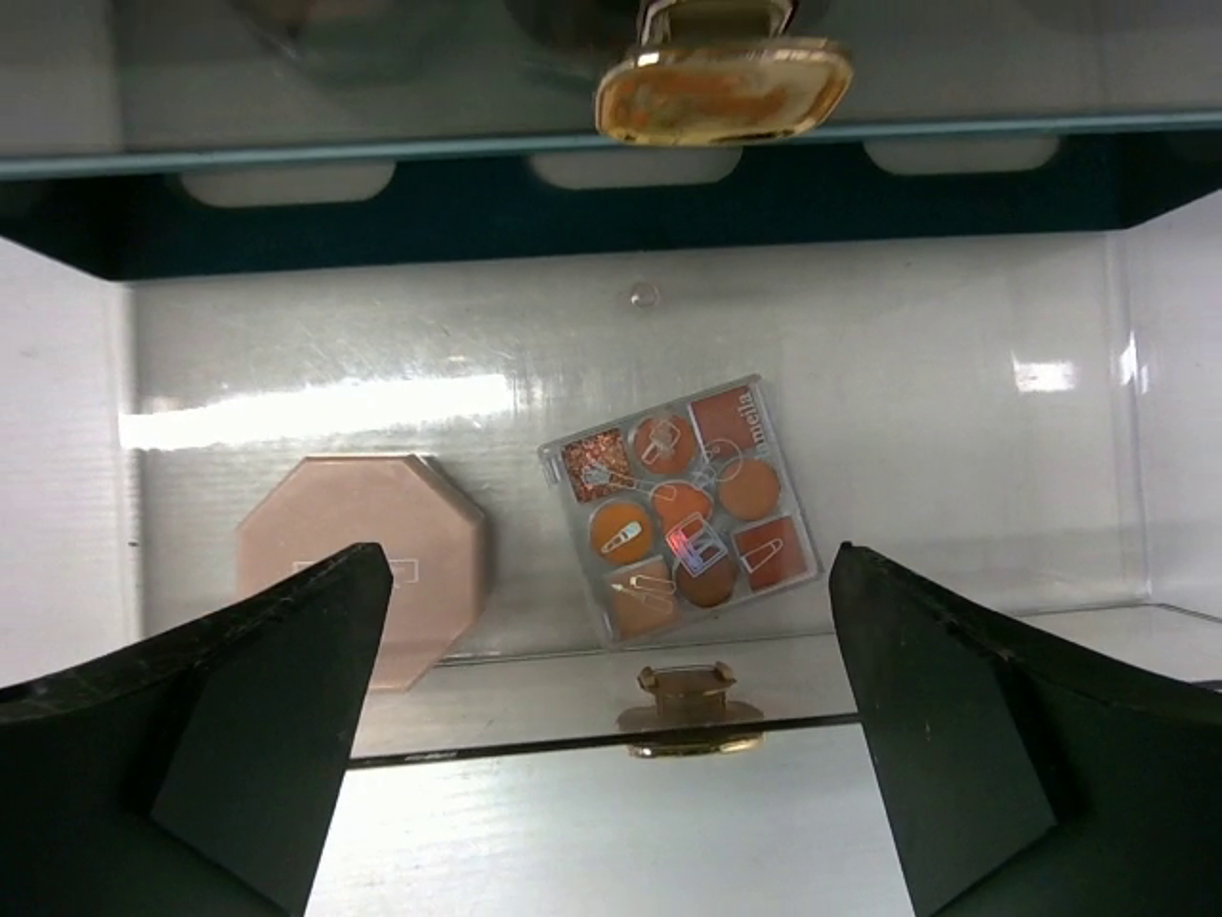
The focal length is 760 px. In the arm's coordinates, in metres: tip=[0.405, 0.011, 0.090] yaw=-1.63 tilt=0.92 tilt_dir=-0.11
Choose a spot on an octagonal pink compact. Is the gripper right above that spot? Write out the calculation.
Octagonal pink compact: pixel (405, 511)
Going straight down, the gripper lands at: (590, 540)
Gap right in the image: about -0.050 m
Gap up in the image: about 0.009 m
Image right, in the arm's axes = (cos(yaw), sin(yaw)) = (cos(-1.63), sin(-1.63)) = (-0.059, -0.998)
Image up, in the arm's axes = (-sin(yaw), cos(yaw)) = (0.998, -0.059)
Move = gap right * image right + gap up * image up = -0.050 * (-0.059, -0.998) + 0.009 * (0.998, -0.059) = (0.012, 0.049) m
New position = tip + move = (0.405, 0.011) + (0.012, 0.049) = (0.417, 0.060) m
Distance to move = sqrt(0.012^2 + 0.049^2) = 0.050 m
Lined up (within 0.02 m)? 0.050 >= 0.02, so no
